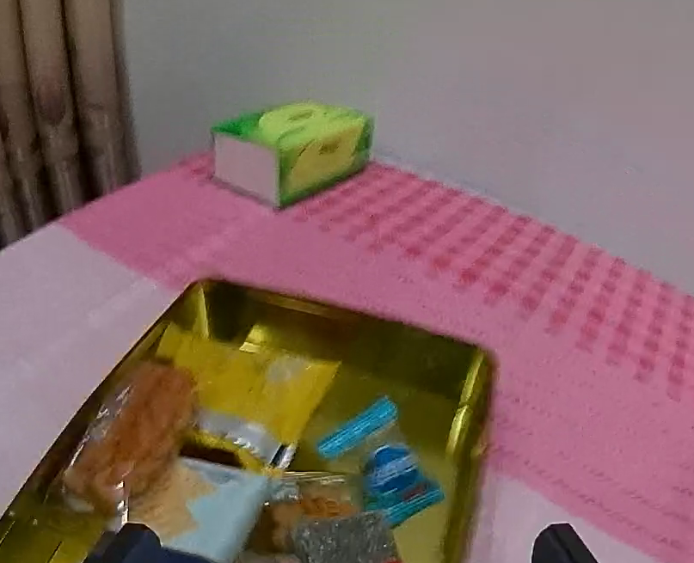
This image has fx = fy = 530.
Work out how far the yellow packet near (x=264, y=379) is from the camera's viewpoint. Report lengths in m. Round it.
0.25
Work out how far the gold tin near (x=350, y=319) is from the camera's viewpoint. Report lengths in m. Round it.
0.28
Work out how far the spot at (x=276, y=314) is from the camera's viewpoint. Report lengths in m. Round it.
0.30
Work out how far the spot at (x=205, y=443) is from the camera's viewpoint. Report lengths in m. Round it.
0.22
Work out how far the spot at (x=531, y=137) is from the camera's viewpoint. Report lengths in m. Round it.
0.47
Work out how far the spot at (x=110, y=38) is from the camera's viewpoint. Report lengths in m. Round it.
0.76
